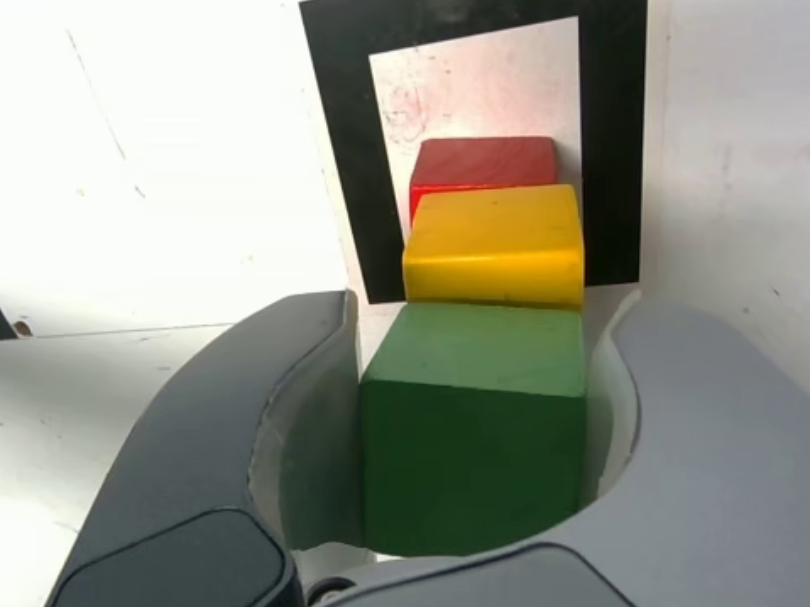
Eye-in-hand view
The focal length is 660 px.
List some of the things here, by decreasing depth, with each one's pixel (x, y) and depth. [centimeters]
red block: [442, 164]; 19.5 cm
yellow block: [511, 246]; 14.5 cm

